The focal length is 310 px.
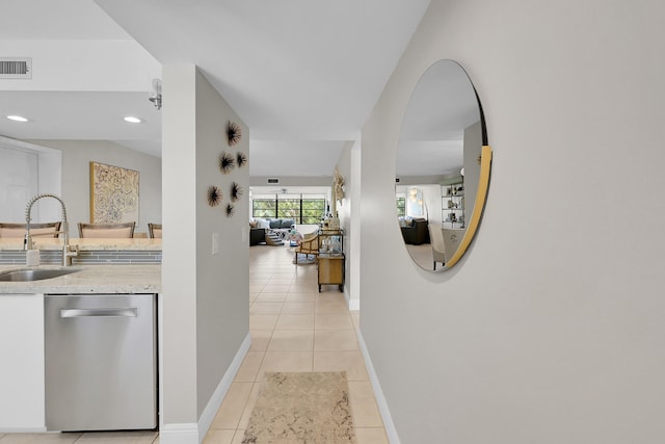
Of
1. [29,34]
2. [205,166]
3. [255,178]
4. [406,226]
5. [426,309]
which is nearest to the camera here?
[426,309]

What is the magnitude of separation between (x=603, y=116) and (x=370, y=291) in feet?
7.01

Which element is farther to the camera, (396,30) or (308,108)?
(308,108)

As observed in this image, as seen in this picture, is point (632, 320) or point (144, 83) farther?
point (144, 83)

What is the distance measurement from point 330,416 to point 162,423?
993 millimetres

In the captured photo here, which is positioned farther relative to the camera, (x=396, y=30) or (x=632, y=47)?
(x=396, y=30)

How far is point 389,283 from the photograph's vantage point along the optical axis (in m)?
1.89

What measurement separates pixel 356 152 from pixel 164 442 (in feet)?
10.9

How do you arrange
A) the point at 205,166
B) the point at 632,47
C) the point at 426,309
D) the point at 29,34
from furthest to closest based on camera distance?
the point at 29,34, the point at 205,166, the point at 426,309, the point at 632,47

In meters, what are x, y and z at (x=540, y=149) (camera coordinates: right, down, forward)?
(0.43, -0.15, 0.63)

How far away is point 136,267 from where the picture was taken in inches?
92.0

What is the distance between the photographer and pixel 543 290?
2.03ft

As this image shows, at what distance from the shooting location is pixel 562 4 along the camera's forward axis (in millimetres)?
571

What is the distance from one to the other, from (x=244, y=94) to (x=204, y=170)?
68 centimetres

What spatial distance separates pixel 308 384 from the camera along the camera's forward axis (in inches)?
92.1

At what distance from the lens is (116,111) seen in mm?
2818

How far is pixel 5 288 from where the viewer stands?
67.2 inches

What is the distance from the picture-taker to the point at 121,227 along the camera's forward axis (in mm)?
3154

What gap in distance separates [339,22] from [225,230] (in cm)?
154

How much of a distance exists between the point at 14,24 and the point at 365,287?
3143 mm

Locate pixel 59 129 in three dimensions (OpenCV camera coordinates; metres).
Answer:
(-2.95, -1.00, 3.33)

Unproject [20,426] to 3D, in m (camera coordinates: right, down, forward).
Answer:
(-1.78, 1.16, 1.75)

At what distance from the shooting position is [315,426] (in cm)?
190
